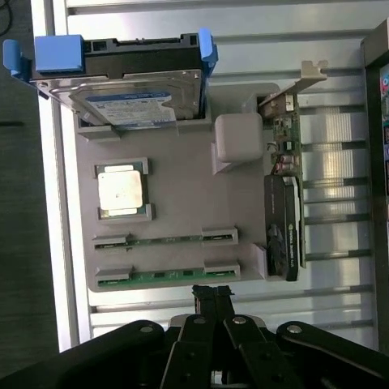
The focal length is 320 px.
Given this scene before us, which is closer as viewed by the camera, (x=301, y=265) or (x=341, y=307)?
(x=301, y=265)

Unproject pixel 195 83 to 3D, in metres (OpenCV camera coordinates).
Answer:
(0.001, -0.072, 0.207)

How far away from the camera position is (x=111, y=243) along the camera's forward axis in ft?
1.04

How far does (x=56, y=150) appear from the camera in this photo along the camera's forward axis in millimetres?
342

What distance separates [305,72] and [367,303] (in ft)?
0.88

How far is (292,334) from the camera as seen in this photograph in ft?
0.31

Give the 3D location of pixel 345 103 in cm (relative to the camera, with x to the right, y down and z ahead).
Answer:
(16.4, -9.9, 34.3)

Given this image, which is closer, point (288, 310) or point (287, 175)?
point (287, 175)

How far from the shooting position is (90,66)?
7.33 inches

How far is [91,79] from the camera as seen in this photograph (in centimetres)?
19.0

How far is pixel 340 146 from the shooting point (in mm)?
344

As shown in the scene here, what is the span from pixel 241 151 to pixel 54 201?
0.759ft

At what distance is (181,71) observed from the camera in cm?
18.7

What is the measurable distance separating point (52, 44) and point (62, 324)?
28.6 cm

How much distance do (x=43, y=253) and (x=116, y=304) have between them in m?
0.96

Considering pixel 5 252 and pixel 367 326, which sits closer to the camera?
pixel 367 326

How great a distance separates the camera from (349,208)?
346 mm

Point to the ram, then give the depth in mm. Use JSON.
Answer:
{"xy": [164, 276], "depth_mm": 322}
